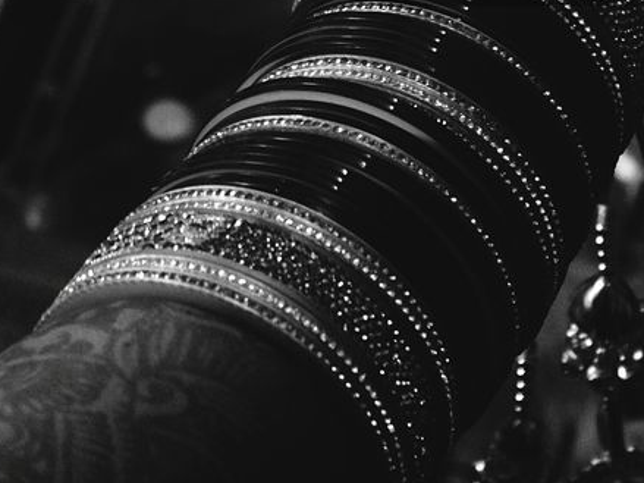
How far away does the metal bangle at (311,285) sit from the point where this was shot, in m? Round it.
Depth: 0.40 m.
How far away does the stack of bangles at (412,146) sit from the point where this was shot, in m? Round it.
Depth: 0.42 m.
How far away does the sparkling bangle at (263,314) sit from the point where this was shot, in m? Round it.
Depth: 0.39 m.
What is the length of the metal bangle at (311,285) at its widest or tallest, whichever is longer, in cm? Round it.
Looks like 6 cm.
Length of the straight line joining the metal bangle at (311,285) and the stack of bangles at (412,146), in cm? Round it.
Somewhere around 3 cm.
